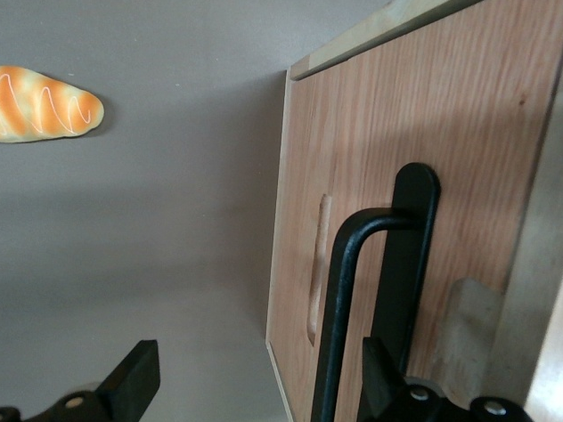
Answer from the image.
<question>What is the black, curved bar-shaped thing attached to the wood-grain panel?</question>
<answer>A handle</answer>
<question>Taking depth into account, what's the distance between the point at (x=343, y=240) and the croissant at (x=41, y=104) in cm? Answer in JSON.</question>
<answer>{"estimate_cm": 30.1}</answer>
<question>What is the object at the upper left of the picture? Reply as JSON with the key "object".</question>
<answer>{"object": "bread roll, possibly a toy"}</answer>
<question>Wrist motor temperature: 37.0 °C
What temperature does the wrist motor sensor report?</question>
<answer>The wrist motor temperature is 37.0 °C.</answer>
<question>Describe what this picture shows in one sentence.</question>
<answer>A robot's black gripper is near a wooden cabinet or box with a black handle, and a bread-like item lies on a grey surface nearby.</answer>
